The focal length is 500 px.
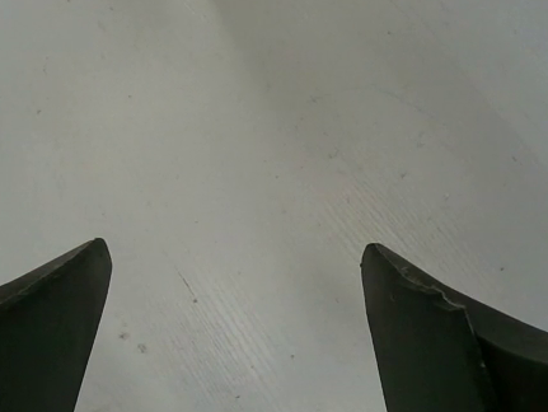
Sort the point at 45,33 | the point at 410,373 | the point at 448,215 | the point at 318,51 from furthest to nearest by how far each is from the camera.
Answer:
the point at 45,33, the point at 318,51, the point at 448,215, the point at 410,373

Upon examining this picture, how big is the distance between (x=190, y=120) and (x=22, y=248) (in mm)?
153

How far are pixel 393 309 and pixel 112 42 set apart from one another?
0.32 metres

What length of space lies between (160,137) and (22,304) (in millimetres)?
265

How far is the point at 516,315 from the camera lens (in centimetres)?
30.4

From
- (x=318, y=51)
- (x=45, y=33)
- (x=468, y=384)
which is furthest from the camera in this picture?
(x=45, y=33)

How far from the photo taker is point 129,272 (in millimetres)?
339

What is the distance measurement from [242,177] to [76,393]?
0.23 meters

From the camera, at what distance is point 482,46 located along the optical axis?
1.071ft

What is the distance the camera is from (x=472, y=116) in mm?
322

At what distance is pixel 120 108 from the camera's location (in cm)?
35.5

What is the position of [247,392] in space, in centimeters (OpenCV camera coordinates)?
(-1.7, 11.9, 31.8)

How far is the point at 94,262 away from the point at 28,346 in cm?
4.1

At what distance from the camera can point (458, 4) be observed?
332 millimetres

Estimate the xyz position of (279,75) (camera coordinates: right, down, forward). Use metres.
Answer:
(0.003, -0.090, 0.342)

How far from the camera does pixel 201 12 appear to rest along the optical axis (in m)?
0.36

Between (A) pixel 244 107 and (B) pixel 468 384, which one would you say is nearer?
(B) pixel 468 384

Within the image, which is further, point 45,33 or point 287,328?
point 45,33

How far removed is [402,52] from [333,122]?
6.5 cm

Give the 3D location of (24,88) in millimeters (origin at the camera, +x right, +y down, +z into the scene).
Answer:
(-189, -89, 368)

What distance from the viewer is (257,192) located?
1.096ft

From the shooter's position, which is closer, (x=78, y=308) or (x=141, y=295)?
(x=78, y=308)

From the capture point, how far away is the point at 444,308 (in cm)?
9.4
